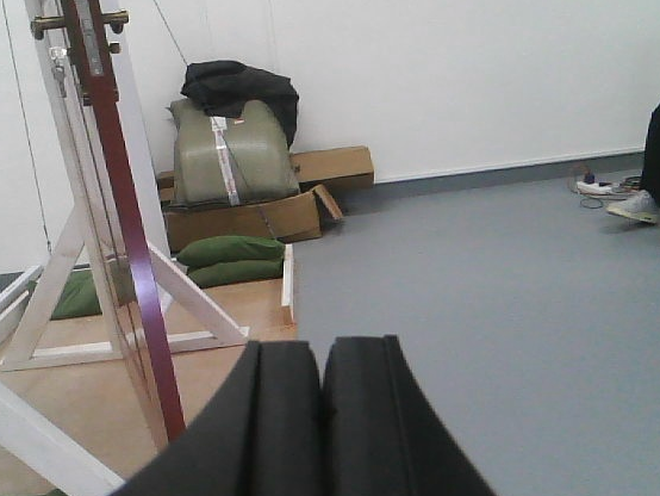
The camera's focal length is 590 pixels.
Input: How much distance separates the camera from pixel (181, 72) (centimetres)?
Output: approx. 332.4 cm
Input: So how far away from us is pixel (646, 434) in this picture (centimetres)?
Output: approx. 148.6 cm
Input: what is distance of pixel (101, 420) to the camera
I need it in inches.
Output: approx. 69.3 in
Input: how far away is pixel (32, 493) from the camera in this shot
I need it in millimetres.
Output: approx. 1532 mm
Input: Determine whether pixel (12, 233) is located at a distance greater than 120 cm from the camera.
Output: yes
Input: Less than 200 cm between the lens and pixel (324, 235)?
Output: no
